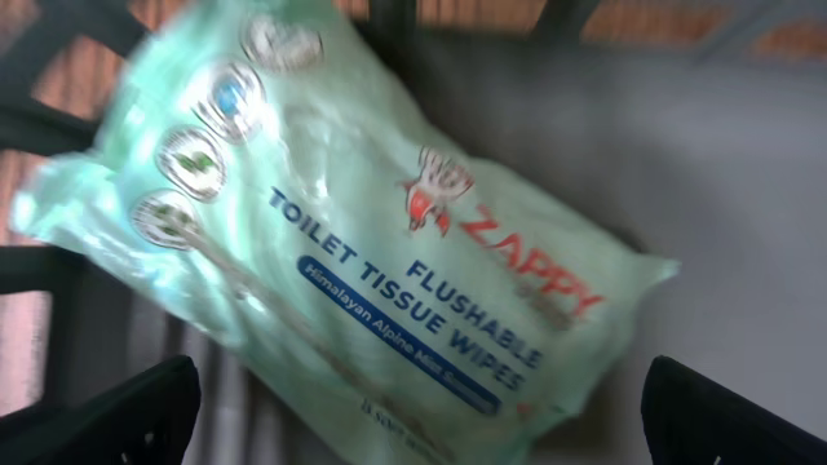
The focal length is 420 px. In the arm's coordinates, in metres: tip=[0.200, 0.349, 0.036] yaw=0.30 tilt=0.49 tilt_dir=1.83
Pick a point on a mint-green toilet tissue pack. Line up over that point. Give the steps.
Mint-green toilet tissue pack: at (420, 297)
Spot straight below the gripper: (410, 382)
Gap right in the picture ≈ 0.001 m
Gap up in the picture ≈ 0.021 m
Picture right, in the arm's axes = (cos(yaw), sin(yaw)) = (cos(0.30), sin(0.30)) = (0.955, 0.296)
Picture up, in the arm's axes = (-sin(yaw), cos(yaw)) = (-0.296, 0.955)
Move = gap right * picture right + gap up * picture up = 0.001 * (0.955, 0.296) + 0.021 * (-0.296, 0.955) = (-0.005, 0.020) m
New position = tip + move = (0.200, 0.349) + (-0.005, 0.020) = (0.195, 0.369) m
Length of the move = sqrt((-0.005)^2 + 0.020^2) = 0.021 m
Lined up already (within 0.02 m)? 0.021 >= 0.02, so no
